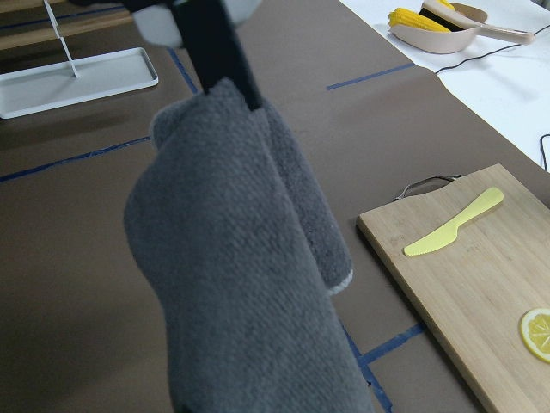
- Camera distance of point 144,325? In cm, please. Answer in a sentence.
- The camera is separated from point 144,325 by 40.9 cm.
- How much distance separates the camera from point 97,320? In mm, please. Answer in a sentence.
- Point 97,320 lies at roughly 410 mm from the camera.
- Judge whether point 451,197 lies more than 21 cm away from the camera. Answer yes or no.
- Yes
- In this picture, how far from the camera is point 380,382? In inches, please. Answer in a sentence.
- Looking through the camera, point 380,382 is about 15.2 in away.
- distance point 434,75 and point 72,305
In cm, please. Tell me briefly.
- Straight-line distance, point 434,75 to point 72,305: 67.2 cm.
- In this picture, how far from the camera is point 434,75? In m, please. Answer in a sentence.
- Point 434,75 appears at a camera distance of 0.714 m.
